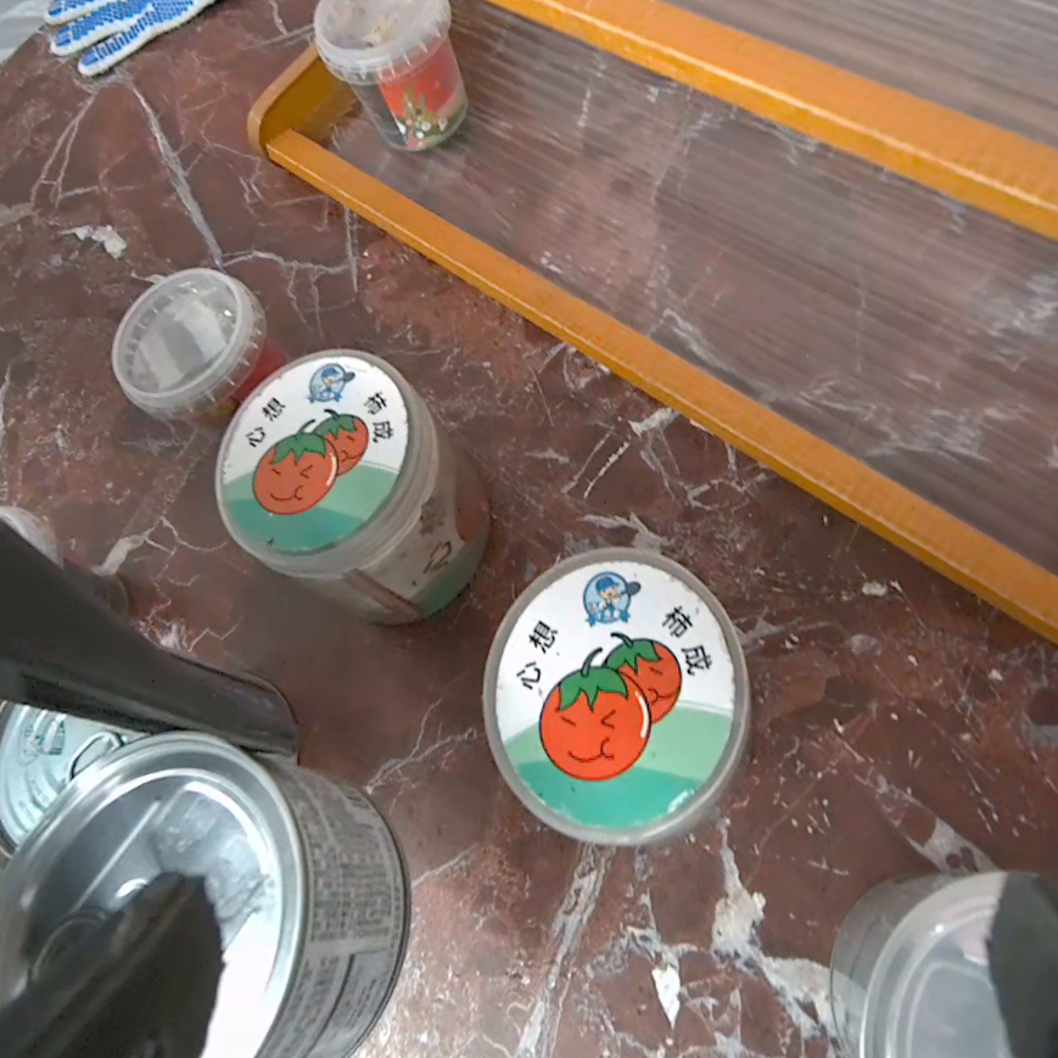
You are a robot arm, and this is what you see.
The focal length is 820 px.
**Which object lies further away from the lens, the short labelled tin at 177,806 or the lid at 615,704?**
My answer is the lid.

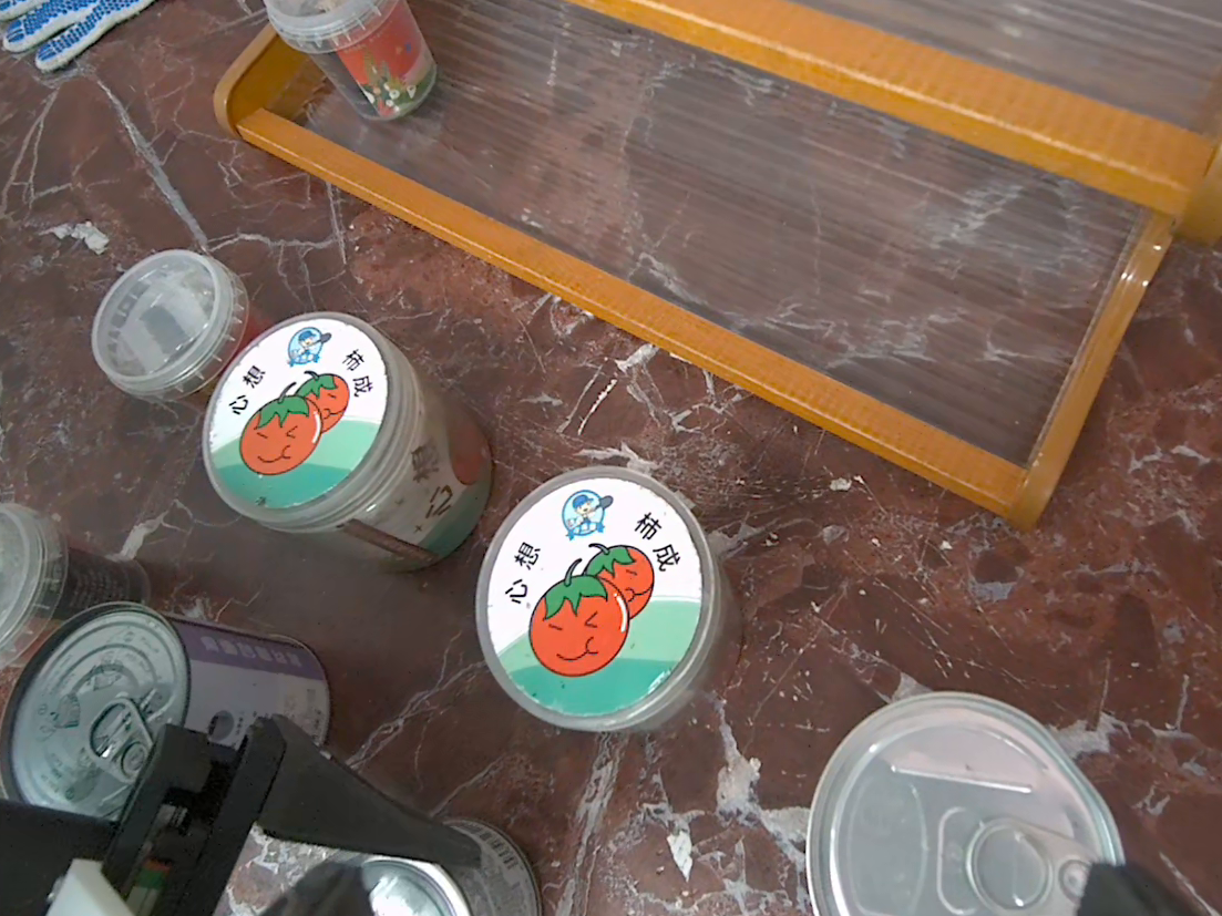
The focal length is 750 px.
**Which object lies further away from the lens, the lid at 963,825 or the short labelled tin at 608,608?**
My answer is the short labelled tin.

